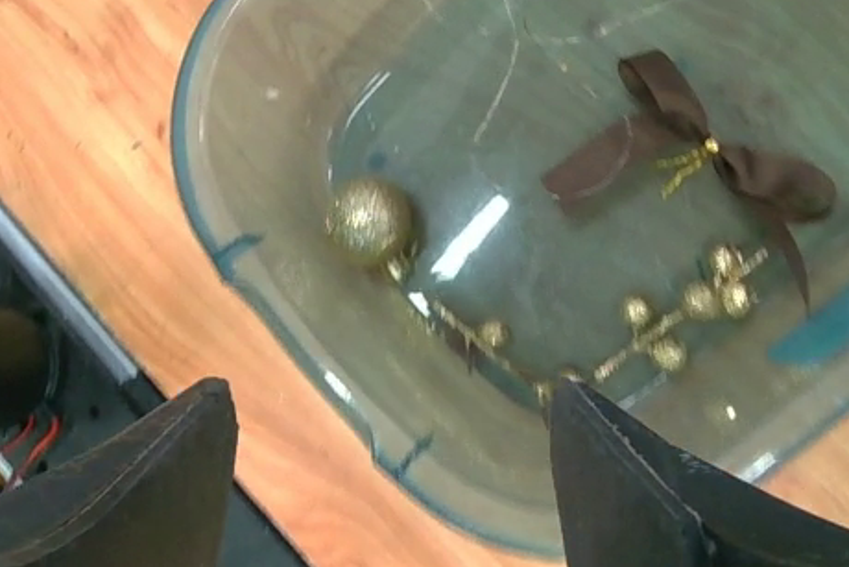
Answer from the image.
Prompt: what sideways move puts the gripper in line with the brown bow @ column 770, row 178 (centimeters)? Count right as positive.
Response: 15.3

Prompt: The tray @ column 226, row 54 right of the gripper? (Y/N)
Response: N.

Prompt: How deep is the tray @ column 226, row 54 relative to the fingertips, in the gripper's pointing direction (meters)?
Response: 0.179

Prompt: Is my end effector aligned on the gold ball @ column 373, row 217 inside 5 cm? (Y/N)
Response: N.

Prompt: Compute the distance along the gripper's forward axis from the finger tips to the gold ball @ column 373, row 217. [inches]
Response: 6.2

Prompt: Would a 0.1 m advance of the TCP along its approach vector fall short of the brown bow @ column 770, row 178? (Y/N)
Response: Y.

